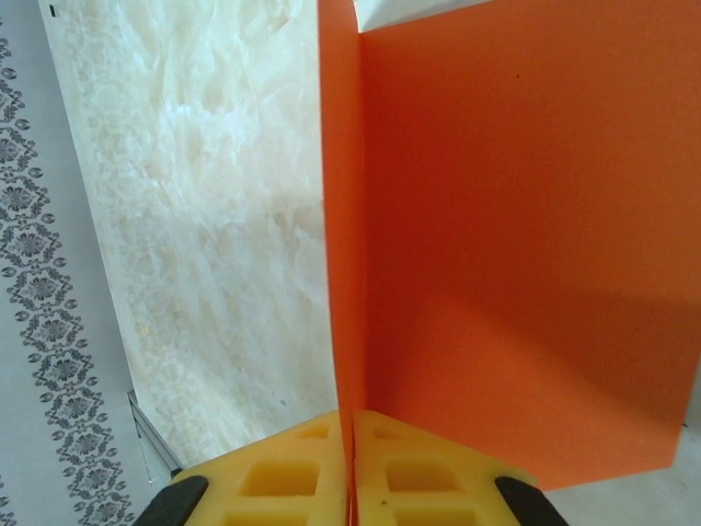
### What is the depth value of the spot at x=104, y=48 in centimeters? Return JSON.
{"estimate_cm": 32.5}

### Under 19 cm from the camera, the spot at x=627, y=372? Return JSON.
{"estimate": true}

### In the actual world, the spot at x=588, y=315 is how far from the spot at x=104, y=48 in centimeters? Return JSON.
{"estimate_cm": 37.8}

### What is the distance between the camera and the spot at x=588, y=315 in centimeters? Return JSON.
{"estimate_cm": 9.4}

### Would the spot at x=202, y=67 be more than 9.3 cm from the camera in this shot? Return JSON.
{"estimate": true}

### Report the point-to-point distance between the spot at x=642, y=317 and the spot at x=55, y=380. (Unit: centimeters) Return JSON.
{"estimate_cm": 68.8}

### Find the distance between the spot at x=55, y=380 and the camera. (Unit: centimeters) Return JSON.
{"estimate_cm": 57.8}

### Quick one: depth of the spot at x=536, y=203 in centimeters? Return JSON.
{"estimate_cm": 9.7}

